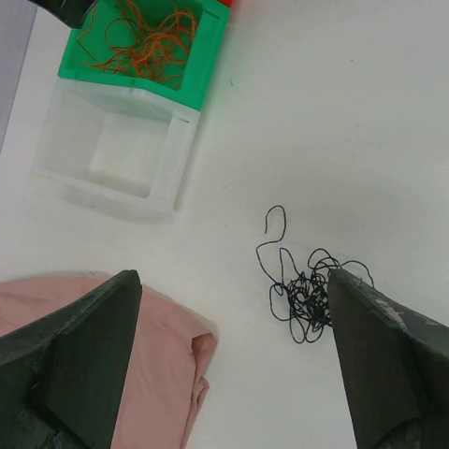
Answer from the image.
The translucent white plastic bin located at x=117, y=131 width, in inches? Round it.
The translucent white plastic bin located at x=117, y=131: about 5 inches.
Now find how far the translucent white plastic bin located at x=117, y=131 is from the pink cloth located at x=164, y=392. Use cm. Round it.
I get 33 centimeters.
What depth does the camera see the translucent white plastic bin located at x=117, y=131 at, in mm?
Close to 534 millimeters.
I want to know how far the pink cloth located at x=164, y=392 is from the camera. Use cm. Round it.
I'd estimate 43 centimeters.
